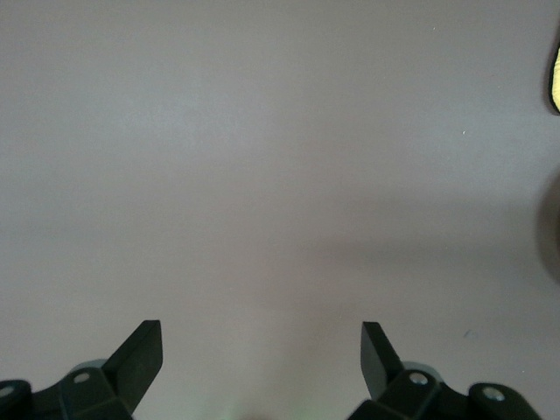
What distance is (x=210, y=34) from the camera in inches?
22.41

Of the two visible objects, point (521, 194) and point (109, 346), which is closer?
point (521, 194)

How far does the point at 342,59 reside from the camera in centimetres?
57.0

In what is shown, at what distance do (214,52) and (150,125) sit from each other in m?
0.169

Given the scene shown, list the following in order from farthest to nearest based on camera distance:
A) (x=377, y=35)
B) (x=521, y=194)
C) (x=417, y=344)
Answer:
1. (x=417, y=344)
2. (x=521, y=194)
3. (x=377, y=35)

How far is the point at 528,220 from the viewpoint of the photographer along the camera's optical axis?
23.92 inches

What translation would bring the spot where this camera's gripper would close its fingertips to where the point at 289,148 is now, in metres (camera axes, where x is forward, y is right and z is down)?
(0.429, 0.021, -0.177)

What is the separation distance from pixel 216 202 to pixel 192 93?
195 millimetres

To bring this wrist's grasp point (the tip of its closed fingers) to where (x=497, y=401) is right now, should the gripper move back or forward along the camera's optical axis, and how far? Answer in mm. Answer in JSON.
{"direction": "back", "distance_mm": 71}

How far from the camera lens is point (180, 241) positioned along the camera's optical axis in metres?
0.633

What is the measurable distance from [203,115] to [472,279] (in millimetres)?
575

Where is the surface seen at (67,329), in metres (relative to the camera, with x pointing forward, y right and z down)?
(0.671, -0.429, 0.231)

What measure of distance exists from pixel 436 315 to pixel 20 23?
905 mm

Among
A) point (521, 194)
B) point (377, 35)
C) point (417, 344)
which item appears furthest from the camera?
point (417, 344)

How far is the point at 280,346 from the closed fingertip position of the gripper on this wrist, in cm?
53.7

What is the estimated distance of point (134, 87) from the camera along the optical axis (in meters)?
0.588

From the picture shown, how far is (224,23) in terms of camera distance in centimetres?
56.6

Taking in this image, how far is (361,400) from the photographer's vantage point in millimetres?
678

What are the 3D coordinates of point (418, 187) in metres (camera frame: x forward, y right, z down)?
(0.603, 0.242, -0.047)

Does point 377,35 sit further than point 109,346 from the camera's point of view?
No

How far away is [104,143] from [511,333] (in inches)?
33.07

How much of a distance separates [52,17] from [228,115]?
340 mm

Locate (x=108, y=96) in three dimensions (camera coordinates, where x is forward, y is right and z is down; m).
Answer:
(0.591, -0.307, -0.206)

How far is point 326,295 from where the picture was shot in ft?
2.108

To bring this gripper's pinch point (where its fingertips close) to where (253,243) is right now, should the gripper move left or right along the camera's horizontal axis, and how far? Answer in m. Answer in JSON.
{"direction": "left", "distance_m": 0.044}

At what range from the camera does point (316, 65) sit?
22.53 inches
